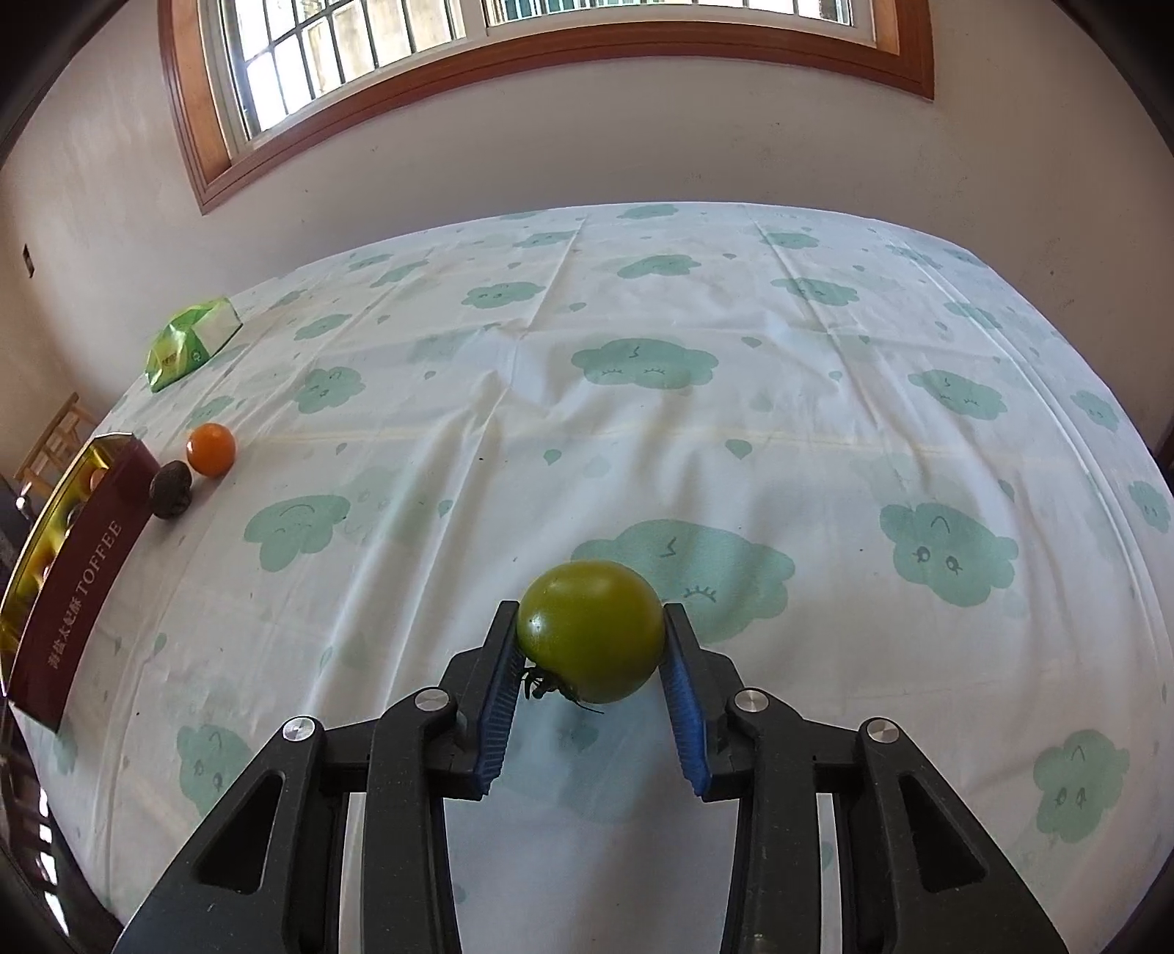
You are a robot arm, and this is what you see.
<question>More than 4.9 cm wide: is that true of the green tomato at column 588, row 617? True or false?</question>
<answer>False.</answer>
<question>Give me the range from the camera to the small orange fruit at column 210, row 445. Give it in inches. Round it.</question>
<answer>8 in or so.</answer>
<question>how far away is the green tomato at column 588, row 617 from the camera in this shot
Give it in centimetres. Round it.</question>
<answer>Its depth is about 10 cm.</answer>
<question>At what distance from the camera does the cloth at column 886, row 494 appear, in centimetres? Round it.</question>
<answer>Depth: 15 cm.</answer>
